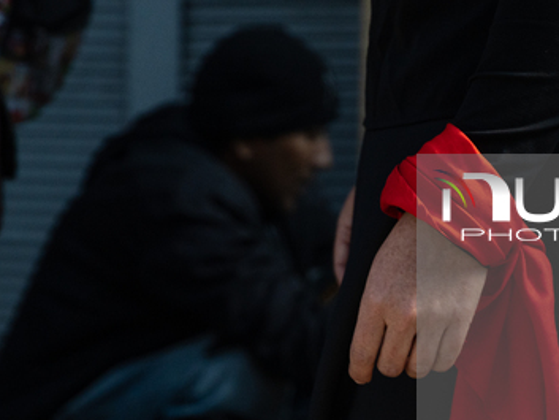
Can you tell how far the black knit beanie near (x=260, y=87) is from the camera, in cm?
260.0 centimeters.
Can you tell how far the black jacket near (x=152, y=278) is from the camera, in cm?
241.0 centimeters.
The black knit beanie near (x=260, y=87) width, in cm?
22.5 centimeters.
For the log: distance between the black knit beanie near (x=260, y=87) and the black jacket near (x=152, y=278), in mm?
394 millimeters.
